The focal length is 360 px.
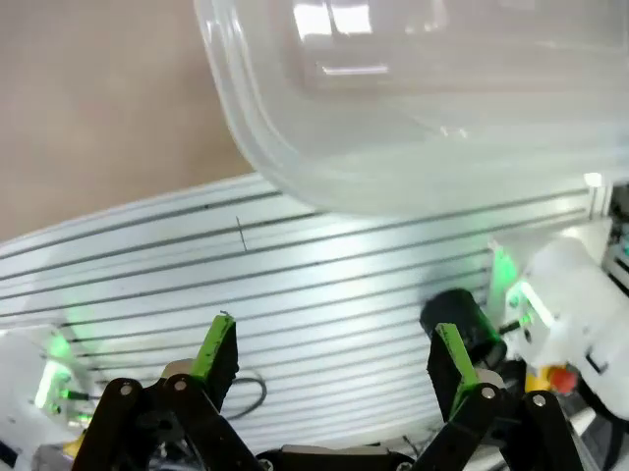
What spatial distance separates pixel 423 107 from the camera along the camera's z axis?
184 millimetres

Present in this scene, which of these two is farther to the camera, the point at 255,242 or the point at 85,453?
the point at 255,242

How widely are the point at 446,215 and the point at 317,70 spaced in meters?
0.28

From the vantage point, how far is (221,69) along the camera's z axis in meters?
0.16

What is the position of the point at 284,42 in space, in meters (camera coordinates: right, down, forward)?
(-0.015, -0.100, 0.160)

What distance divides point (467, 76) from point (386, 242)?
0.803 feet

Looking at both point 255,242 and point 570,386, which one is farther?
point 570,386

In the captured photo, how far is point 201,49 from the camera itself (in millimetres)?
155

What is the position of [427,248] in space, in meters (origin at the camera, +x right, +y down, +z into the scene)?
(0.135, 0.010, 0.415)

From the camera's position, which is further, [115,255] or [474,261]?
[474,261]

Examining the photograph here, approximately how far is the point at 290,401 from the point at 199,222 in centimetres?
32.3

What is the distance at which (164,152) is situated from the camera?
17.7 centimetres

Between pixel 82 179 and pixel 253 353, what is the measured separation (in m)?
0.34

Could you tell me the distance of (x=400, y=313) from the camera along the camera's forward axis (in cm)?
45.7

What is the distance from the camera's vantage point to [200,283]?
15.62 inches

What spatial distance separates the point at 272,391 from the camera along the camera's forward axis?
500 millimetres

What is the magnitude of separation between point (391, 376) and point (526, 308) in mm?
228

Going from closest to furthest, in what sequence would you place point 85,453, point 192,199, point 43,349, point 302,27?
point 85,453
point 302,27
point 192,199
point 43,349

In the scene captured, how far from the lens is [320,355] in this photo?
0.47m

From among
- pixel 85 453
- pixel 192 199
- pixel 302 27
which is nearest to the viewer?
pixel 85 453

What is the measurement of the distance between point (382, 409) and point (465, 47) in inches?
22.16

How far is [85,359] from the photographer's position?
0.43m

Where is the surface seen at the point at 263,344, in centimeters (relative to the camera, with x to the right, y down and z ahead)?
(-6.6, 13.7, 45.2)
